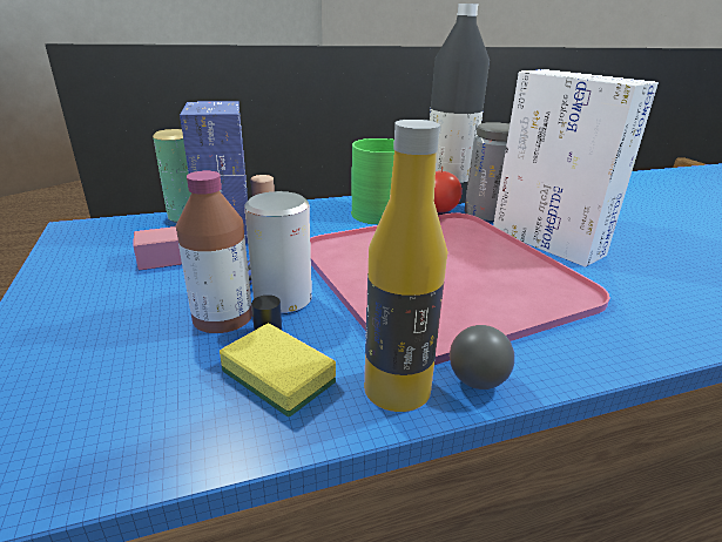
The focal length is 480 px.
Input: Would you say the ball at (x=481, y=357) lies more than 100 cm from where the camera is? Return a boolean.
Output: false
Input: Where along the depth axis is the mug at (x=371, y=178), counting from the camera in centimetres?
Output: 72.9
Input: How far away does the box at (x=571, y=160) sit from the point where this was shot in centimetres?
Output: 62.2
Input: What's the depth of the can at (x=279, y=248) in this frame in centimetres?
Output: 48.9
